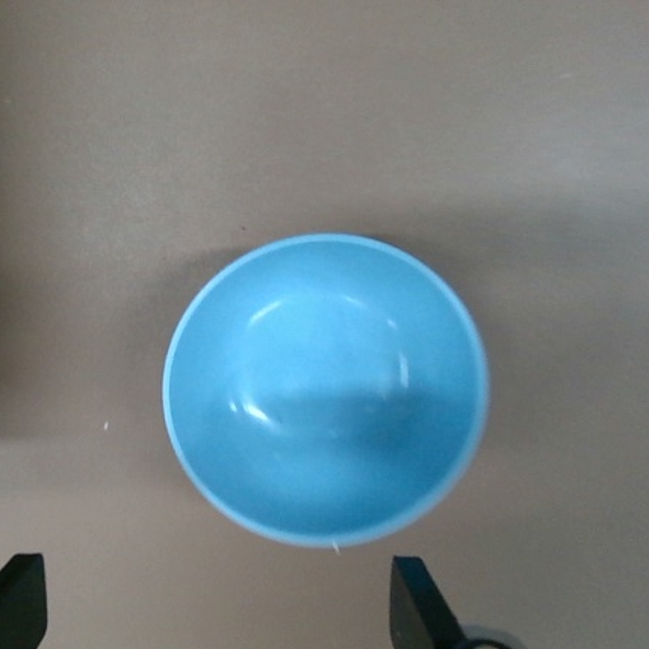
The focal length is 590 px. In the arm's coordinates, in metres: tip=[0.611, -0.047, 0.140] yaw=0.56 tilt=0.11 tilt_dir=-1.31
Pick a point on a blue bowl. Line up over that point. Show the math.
Blue bowl: pixel (326, 388)
Spot straight below the gripper: (239, 460)
Gap right in the image ~ 0.041 m
Gap up in the image ~ 0.030 m
Image right, in the arm's axes = (cos(yaw), sin(yaw)) = (cos(0.56), sin(0.56)) = (0.847, 0.531)
Image up, in the arm's axes = (-sin(yaw), cos(yaw)) = (-0.531, 0.847)
Move = gap right * image right + gap up * image up = 0.041 * (0.847, 0.531) + 0.030 * (-0.531, 0.847) = (0.019, 0.047) m
Goal = tip + move = (0.611, -0.047) + (0.019, 0.047) = (0.630, 0.000) m
Distance to move = sqrt(0.019**2 + 0.047**2) = 0.051 m
Lined up already (within 0.02 m)? 0.051 >= 0.02, so no
